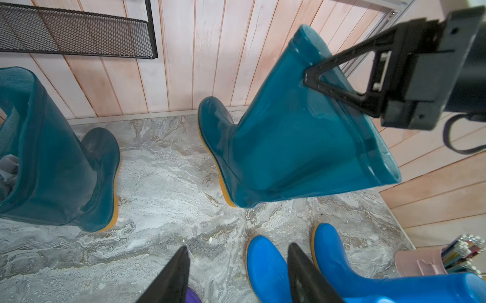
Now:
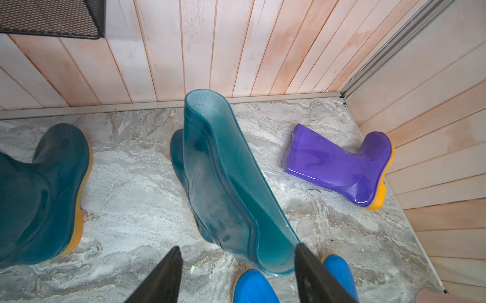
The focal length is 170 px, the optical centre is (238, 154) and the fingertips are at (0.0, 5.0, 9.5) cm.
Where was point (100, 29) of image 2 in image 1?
[154, 52]
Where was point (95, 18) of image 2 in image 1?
[152, 44]
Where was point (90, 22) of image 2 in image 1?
[146, 48]
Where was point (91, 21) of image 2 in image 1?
[147, 48]
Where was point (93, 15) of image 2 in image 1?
[151, 41]
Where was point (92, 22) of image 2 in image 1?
[147, 48]
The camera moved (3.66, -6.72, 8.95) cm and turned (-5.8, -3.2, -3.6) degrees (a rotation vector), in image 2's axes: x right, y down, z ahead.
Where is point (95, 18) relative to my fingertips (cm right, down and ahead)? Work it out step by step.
Same point in image 1: (152, 44)
Lens distortion: small
Without the rotation = (152, 44) rotated by (5.8, 3.2, 3.6) degrees = (166, 16)
Parallax in x = 166 - 95 = 71 px
Pixels from centre = 166 - 238 = -72 px
Depth = (focal length * move right - pixels from centre * move ahead) / parallax = (170 * 3.66 - (-72) * 8.95) / 71 = (622.2 - (-644.4)) / 71 = 1266.6 / 71 = 17.8 cm
Right of the camera ≈ -15.0 cm
Down from the camera ≈ -13.4 cm
Offset = (right, down, depth) - fingertips = (-15.0, -13.4, 17.8) - (0.0, 5.0, 9.5) = (-15.0, -18.4, 8.3) cm
Would closing now pinch that exact spot? no
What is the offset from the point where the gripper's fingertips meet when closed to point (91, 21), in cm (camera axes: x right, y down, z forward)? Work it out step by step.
Same point in image 1: (147, 48)
Lens distortion: small
Without the rotation = (147, 48) rotated by (5.8, 3.2, 3.6) degrees = (160, 20)
Parallax in x = 160 - 91 = 69 px
Pixels from centre = 160 - 238 = -78 px
Depth = (focal length * move right - pixels from centre * move ahead) / parallax = (170 * 3.66 - (-78) * 8.95) / 69 = (622.2 - (-698.1)) / 69 = 1320.3 / 69 = 19.1 cm
Right of the camera ≈ -16.6 cm
Down from the camera ≈ -14.1 cm
Offset = (right, down, depth) - fingertips = (-16.6, -14.1, 19.1) - (0.0, 5.0, 9.5) = (-16.6, -19.1, 9.6) cm
Would closing now pinch that exact spot? no
